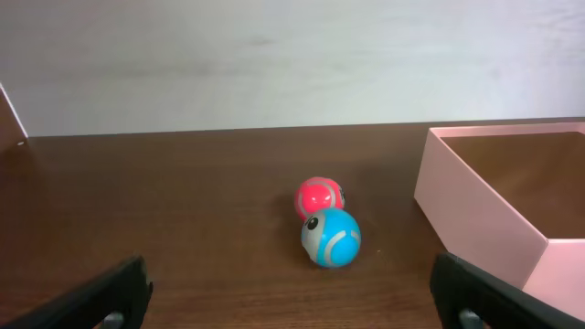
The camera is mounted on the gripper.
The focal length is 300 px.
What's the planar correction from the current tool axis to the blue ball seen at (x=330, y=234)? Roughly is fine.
3 centimetres to the right, then 11 centimetres down
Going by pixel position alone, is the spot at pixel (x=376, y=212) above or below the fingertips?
above
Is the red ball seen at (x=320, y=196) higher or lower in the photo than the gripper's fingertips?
higher
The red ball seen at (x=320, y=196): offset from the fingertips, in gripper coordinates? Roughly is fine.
3 centimetres to the right, then 10 centimetres down, then 21 centimetres forward
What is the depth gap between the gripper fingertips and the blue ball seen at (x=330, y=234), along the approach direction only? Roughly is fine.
15 centimetres
